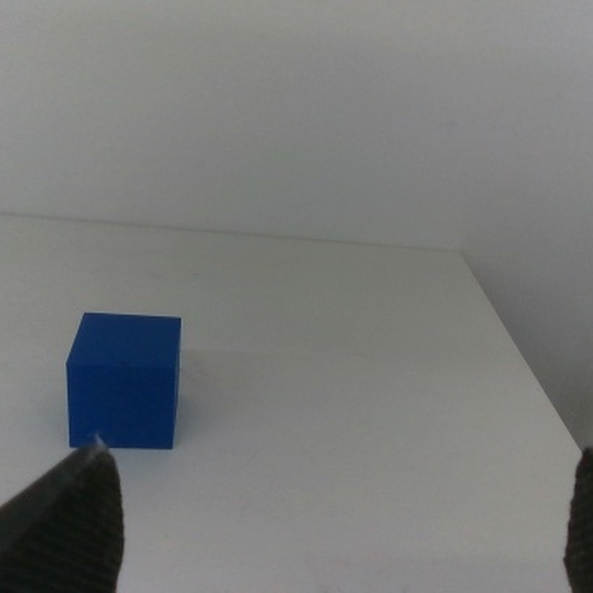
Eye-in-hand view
the blue cube lateral offset from the gripper axis ... Left: 98 mm.
the blue cube forward separation from the jaw tips along the gripper's axis ... 228 mm.
